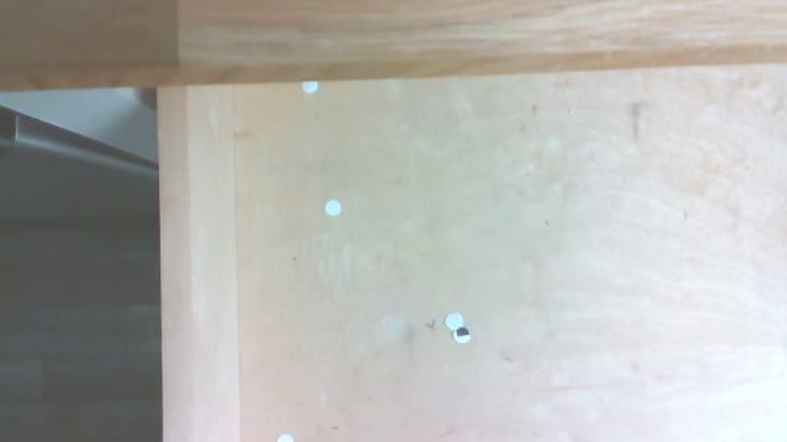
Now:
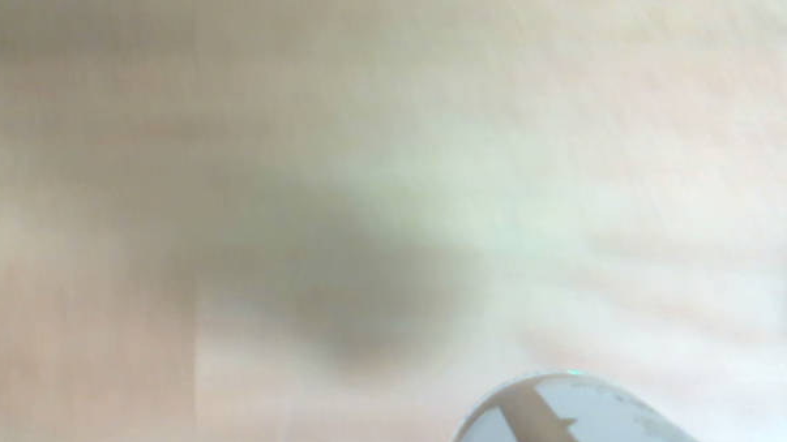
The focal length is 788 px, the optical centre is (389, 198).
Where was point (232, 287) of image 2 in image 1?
out of view
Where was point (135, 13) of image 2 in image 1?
out of view
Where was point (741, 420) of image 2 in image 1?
out of view
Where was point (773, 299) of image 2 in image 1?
out of view
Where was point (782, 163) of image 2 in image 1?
out of view
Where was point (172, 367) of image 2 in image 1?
out of view
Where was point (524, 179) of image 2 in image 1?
out of view
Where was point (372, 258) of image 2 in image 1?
out of view
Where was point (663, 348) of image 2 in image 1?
out of view
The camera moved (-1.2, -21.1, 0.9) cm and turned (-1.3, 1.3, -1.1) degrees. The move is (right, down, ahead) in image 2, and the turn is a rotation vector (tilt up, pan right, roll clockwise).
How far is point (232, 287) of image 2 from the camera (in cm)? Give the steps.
Same point in image 1: out of view, so can't triangulate
Estimated depth ≈ 22.4 cm
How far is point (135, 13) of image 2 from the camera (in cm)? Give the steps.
Same point in image 1: out of view, so can't triangulate
Estimated depth ≈ 22.0 cm
